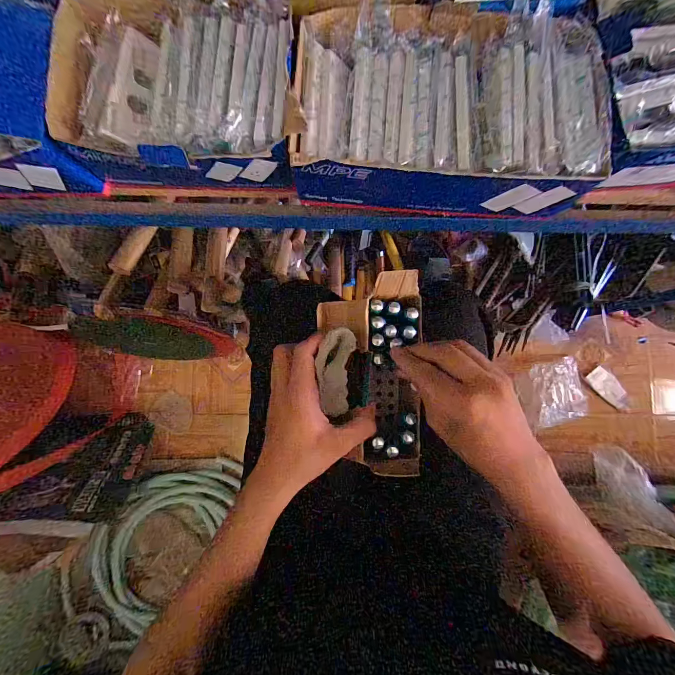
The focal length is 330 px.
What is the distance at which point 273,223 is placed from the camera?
0.797m

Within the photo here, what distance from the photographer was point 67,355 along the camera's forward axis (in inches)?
36.91

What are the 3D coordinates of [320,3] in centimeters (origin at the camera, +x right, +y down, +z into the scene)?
(-1.6, -31.5, 31.1)

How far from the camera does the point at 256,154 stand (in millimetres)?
301

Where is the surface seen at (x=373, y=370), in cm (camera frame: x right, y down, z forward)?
(3.7, 3.4, 33.7)

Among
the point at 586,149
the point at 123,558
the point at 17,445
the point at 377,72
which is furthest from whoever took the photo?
the point at 123,558

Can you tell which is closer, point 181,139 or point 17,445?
point 181,139

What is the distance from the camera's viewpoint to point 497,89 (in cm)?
31.4

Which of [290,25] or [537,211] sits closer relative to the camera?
[290,25]

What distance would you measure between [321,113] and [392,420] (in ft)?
1.032

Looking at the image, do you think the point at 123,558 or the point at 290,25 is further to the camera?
the point at 123,558

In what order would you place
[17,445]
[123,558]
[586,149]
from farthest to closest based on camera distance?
[123,558], [17,445], [586,149]

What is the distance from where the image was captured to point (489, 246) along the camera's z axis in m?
0.848

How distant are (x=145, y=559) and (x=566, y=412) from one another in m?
1.364

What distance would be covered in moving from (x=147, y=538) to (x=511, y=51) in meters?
1.344

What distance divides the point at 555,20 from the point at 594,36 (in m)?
0.039

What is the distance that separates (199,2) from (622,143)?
0.418m

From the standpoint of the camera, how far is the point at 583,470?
0.928 meters

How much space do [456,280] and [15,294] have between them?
3.654 ft

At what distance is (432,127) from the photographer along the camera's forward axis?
0.318 meters

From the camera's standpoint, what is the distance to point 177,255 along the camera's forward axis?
73.4cm

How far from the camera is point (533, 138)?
0.305 meters

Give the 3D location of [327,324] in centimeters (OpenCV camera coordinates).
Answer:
(-1.0, -1.3, 34.3)
